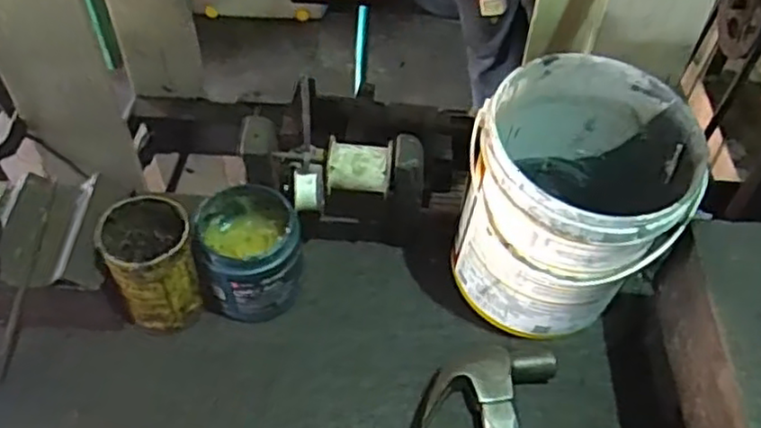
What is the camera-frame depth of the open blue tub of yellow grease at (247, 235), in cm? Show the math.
Opposite edges: (247, 183), (247, 322)
Real span parallel to the image plane ~ 12.9 cm
Apparent span = 322 - 183 = 139 px
Focal length ~ 690 px
Distance = focal length * real span / apparent span = 690 * 12.9 / 139 = 64.0 cm
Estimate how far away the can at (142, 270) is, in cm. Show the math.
Opposite edges: (151, 193), (151, 329)
Real span parallel to the image plane ~ 12.3 cm
Apparent span = 329 - 193 = 136 px
Distance = focal length * real span / apparent span = 690 * 12.3 / 136 = 62.4 cm
